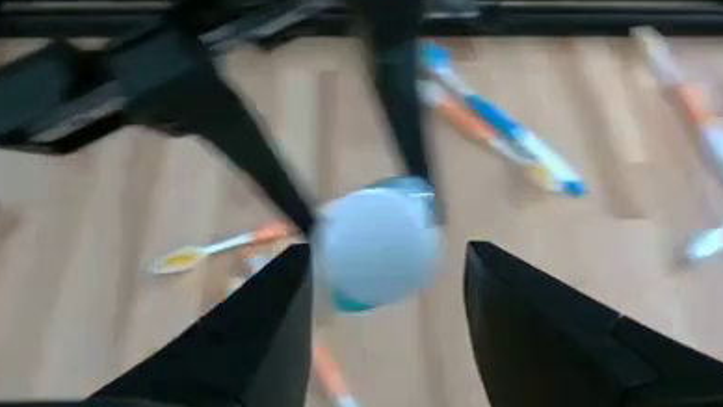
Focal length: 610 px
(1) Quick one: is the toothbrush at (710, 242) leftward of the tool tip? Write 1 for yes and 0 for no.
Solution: 0
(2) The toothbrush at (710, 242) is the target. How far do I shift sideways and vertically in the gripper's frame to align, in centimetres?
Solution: 23.7 cm right, then 13.0 cm down.
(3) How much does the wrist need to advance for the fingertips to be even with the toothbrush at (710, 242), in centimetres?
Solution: 26.7 cm forward.
